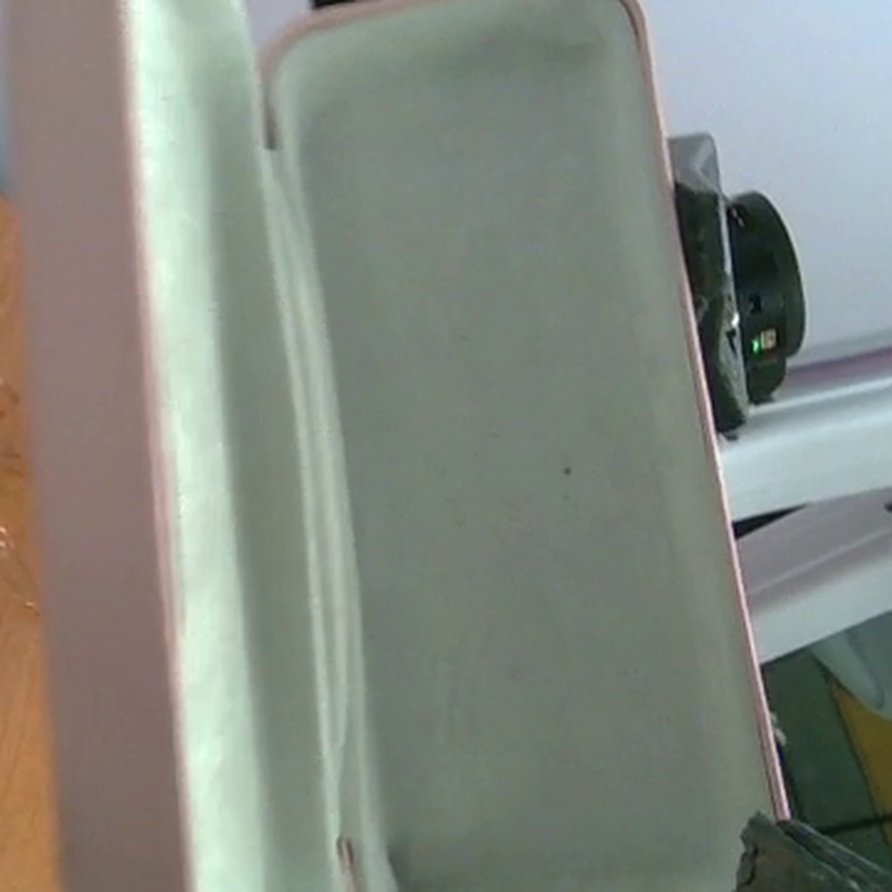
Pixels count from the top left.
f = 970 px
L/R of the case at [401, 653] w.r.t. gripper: Right.
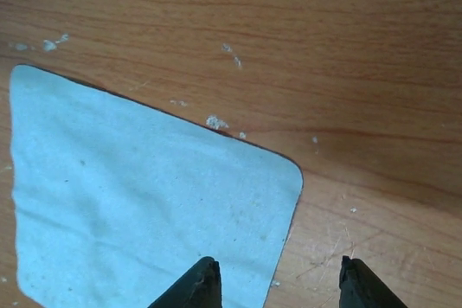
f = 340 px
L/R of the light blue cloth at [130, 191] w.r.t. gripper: Left.
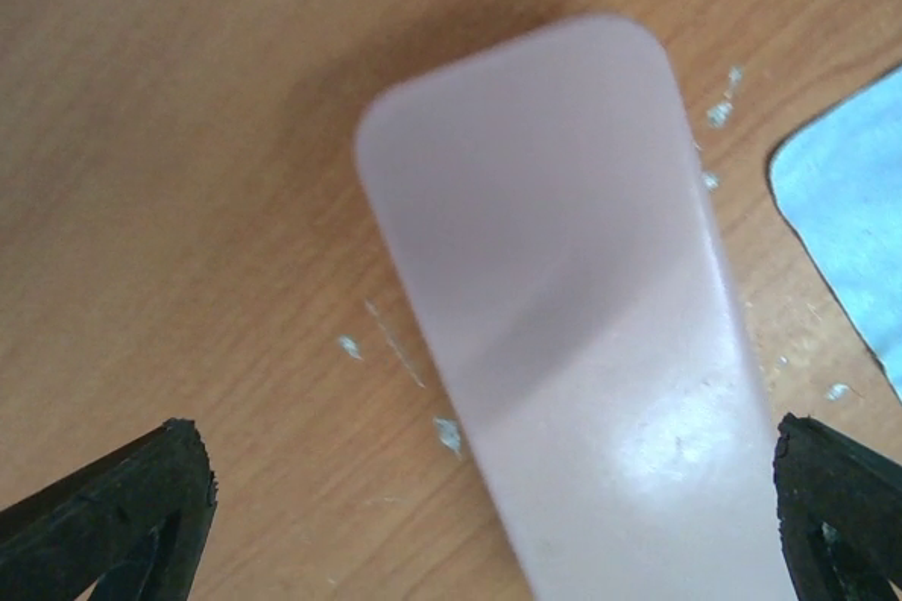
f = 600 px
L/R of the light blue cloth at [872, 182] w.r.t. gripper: Right.
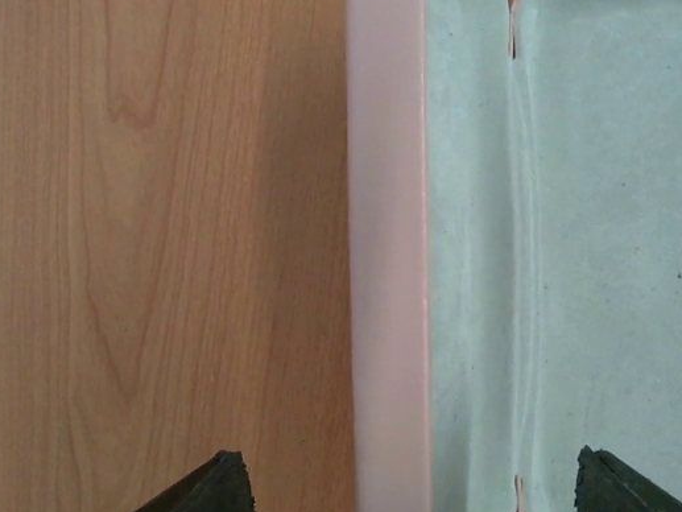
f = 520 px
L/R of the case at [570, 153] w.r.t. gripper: Right.
